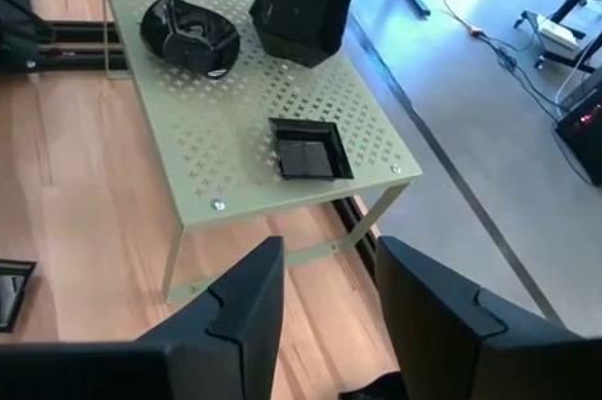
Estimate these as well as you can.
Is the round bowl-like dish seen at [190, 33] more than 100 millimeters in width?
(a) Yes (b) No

b

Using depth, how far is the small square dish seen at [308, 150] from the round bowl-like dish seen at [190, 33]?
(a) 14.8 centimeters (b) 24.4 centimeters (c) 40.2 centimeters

a

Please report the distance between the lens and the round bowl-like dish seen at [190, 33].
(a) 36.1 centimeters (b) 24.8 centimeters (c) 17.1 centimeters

a

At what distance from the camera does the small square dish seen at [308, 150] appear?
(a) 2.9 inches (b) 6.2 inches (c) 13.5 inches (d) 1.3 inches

c

